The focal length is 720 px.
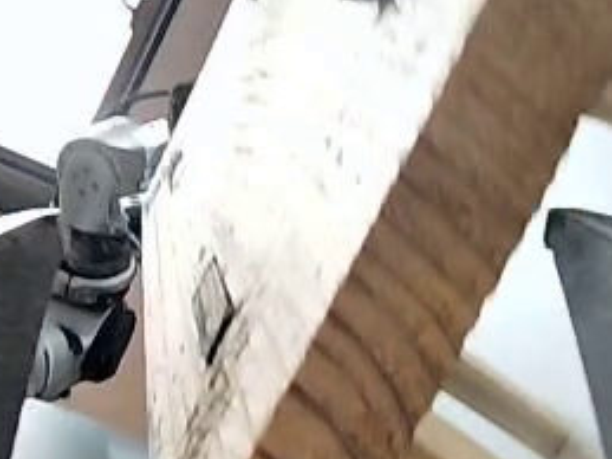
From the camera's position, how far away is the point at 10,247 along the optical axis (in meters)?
0.09

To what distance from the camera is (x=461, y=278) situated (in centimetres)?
9.3

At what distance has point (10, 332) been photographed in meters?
0.09

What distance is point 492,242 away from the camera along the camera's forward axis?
0.09 metres

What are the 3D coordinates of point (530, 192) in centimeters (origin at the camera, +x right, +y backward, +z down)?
(2.9, -9.1, -0.5)

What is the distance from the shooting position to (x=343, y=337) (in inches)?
3.66

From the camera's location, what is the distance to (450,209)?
0.09 metres

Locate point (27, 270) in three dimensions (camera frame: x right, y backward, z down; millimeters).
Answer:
(-37, -96, 5)

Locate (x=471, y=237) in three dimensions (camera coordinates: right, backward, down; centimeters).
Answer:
(2.1, -9.2, 0.1)

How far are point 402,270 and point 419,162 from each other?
1.4 centimetres

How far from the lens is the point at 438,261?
9.2 cm

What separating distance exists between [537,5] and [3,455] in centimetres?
8.4

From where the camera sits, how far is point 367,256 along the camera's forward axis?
0.298ft

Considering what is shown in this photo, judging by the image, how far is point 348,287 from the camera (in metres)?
0.09
